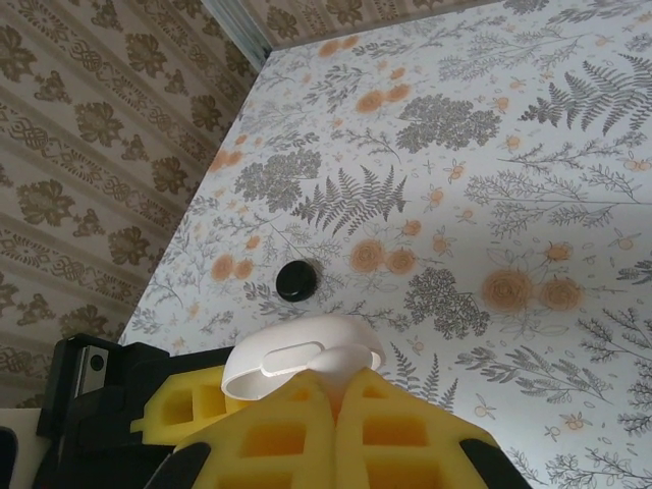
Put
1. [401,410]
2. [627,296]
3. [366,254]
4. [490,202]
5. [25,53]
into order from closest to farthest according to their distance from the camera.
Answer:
[401,410] < [627,296] < [490,202] < [366,254] < [25,53]

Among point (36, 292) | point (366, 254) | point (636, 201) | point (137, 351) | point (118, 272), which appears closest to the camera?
point (137, 351)

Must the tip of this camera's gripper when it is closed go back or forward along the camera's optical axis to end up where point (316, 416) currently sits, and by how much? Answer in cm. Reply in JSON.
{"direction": "back", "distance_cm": 2.2}

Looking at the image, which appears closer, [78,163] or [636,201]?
[636,201]

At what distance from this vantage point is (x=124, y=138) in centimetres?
63.3

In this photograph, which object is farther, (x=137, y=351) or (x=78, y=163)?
(x=78, y=163)

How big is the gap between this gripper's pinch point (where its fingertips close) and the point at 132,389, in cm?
7.2

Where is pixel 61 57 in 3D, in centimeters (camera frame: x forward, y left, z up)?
(55.1, 37.5, 26.1)

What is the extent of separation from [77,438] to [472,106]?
471 mm

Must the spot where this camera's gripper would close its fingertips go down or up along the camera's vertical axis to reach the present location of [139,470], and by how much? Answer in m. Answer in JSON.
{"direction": "down", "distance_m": 0.039}

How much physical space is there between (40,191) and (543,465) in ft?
2.170

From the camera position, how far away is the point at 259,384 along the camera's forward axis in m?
0.108

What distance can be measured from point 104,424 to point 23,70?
1.943 ft

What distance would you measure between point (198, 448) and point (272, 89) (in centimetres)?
70.6

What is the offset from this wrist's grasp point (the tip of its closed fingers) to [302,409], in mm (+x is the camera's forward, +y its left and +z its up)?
(-19, 6, 5)

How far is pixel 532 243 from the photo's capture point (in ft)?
1.166

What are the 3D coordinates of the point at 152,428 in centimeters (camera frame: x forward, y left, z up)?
(11.9, 5.3, -5.5)

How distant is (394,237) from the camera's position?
1.411 feet

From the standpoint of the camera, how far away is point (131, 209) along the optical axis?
0.657 m

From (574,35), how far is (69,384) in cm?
54.7

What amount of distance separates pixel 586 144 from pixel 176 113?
62.4 centimetres

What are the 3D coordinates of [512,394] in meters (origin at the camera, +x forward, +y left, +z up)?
(0.310, -0.144, -0.118)

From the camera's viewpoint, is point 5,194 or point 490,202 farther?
point 5,194

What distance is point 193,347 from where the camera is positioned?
504 millimetres

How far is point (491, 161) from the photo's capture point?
0.414 m

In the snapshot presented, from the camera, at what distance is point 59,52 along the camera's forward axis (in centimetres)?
54.8

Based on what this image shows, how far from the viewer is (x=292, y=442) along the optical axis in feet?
0.237
